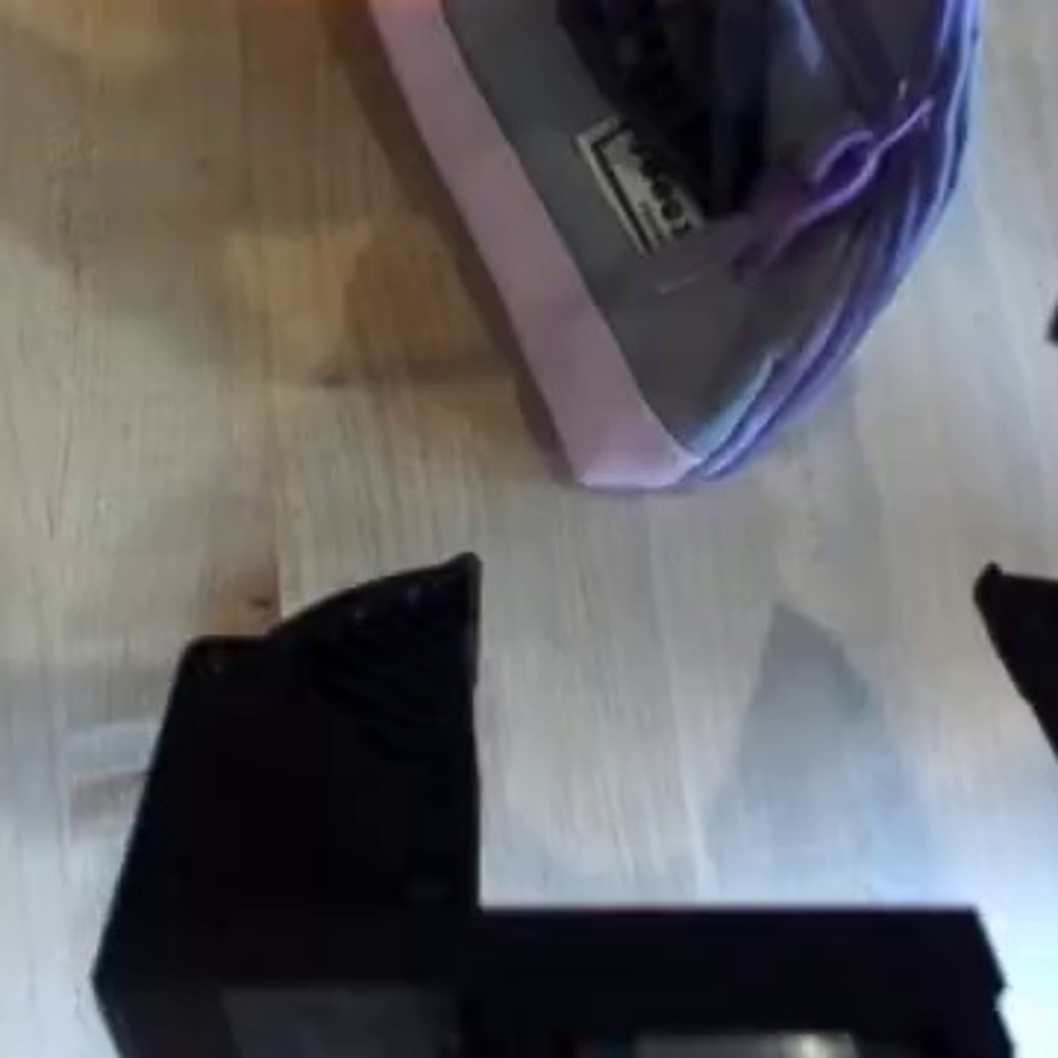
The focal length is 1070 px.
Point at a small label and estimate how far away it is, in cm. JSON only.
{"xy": [656, 210], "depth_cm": 22.4}
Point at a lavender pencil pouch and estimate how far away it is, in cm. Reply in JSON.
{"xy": [695, 148], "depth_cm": 21.8}
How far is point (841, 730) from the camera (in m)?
0.274
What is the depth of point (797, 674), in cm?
27.4
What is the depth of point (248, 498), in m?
0.247
